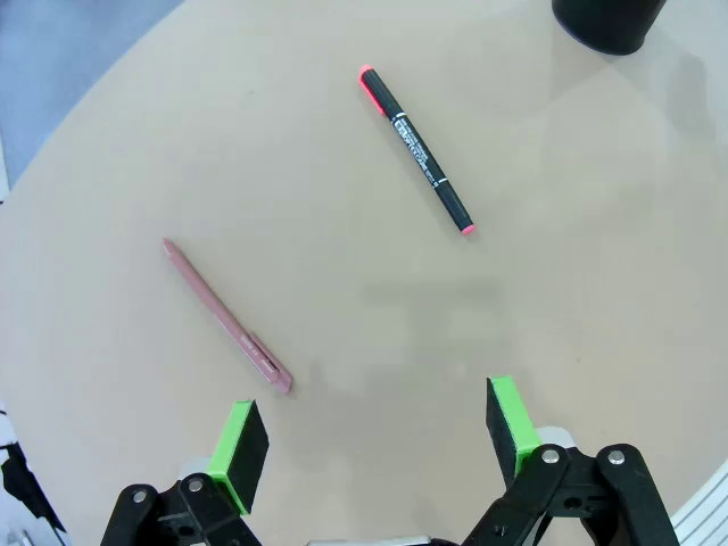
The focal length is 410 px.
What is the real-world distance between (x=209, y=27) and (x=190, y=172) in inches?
5.68

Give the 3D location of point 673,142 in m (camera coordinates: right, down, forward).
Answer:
(0.224, -0.102, 0.229)

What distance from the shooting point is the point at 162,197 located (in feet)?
0.947

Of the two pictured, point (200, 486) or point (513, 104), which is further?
point (513, 104)

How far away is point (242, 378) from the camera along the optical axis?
26.3 cm

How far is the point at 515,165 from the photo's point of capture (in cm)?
24.8

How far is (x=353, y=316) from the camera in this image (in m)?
0.256

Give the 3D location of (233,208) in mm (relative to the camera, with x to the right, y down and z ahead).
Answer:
(-92, -52, 277)

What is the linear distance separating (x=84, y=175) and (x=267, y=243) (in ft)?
0.684

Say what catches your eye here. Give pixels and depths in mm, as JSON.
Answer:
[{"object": "pinkish-brown pen", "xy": [226, 316], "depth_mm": 264}]

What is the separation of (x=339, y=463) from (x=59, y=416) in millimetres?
265

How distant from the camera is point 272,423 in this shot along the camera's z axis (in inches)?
10.12

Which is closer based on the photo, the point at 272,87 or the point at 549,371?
the point at 549,371

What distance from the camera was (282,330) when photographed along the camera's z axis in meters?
0.262

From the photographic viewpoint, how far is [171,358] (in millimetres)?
274

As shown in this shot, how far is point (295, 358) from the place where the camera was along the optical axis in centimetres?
25.9

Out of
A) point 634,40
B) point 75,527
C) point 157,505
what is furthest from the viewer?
point 75,527

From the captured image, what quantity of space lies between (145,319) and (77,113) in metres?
0.237
